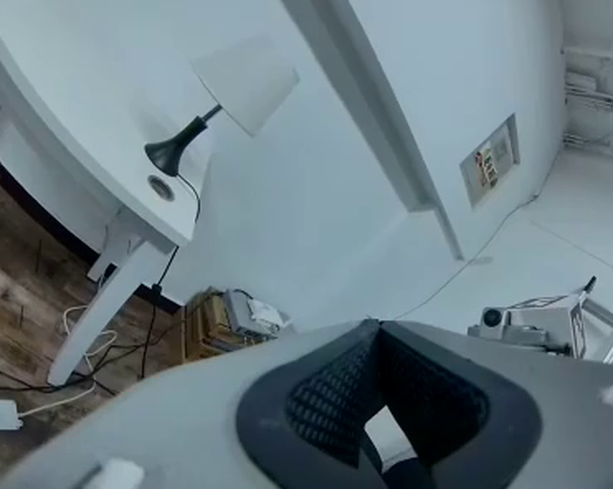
- Give the depth of the spot at pixel (524, 233) relative to the camera. Roughly is fine.
- 1.5 metres
- Give the depth of the spot at pixel (263, 200) relative to the camera. Roughly is fine.
- 1.1 metres
- Give the depth of the spot at pixel (529, 227) relative to the camera. Roughly is fine.
- 1.4 metres
- Give the depth of the spot at pixel (522, 15) relative to the camera. Roughly is fine.
- 0.7 metres
- Give the depth of the spot at pixel (575, 208) relative to the camera. Roughly is fine.
- 1.2 metres
- Give the depth of the spot at pixel (422, 291) relative to the camera. Roughly is fine.
- 1.7 metres
- Is the spot at pixel (486, 76) more than 2 metres from where the picture was taken? Return a boolean.
- false
